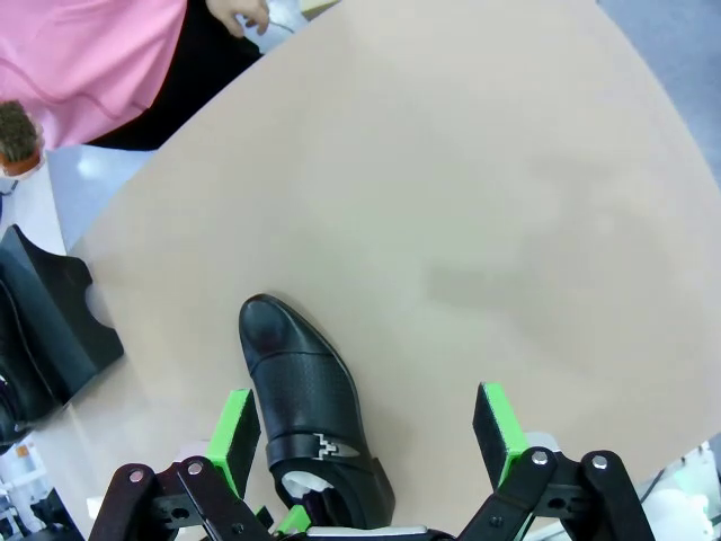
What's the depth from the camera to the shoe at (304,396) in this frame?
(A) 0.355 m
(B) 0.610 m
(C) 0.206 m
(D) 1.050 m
(A)
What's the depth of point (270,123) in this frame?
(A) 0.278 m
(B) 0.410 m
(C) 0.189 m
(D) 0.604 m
(B)
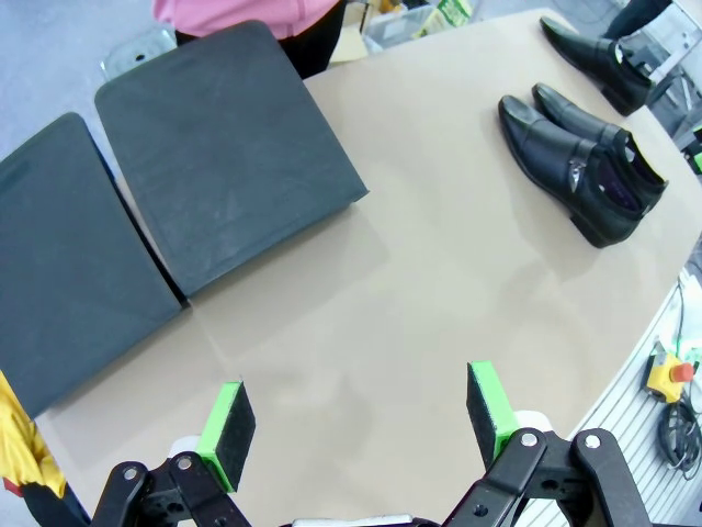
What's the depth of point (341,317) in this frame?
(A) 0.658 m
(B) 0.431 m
(B)
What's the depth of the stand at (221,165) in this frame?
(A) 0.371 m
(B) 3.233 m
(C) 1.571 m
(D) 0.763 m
(A)
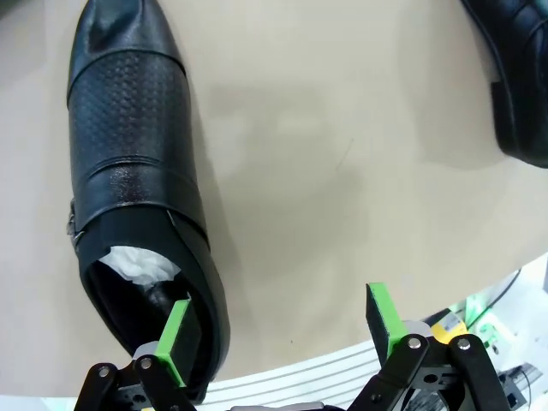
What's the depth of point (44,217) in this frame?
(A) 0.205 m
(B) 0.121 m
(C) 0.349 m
(A)
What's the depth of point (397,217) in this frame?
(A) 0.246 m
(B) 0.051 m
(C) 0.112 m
(A)
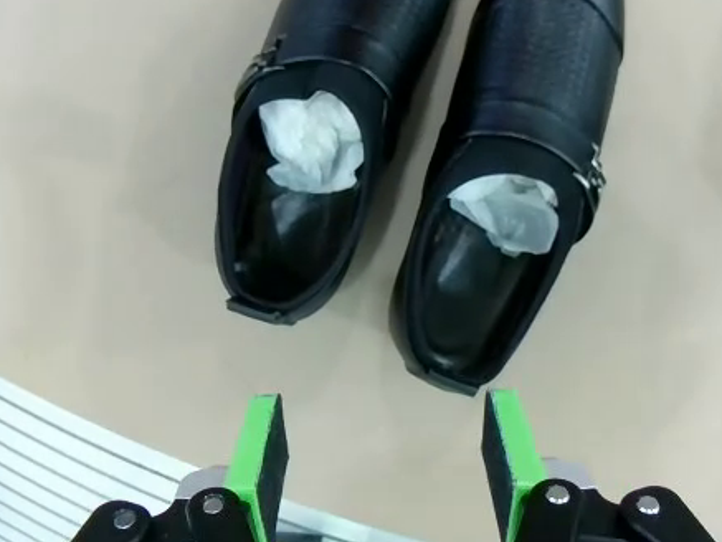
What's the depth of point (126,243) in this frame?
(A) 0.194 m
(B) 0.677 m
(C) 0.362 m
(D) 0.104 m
(C)
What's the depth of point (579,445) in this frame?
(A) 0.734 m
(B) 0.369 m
(B)
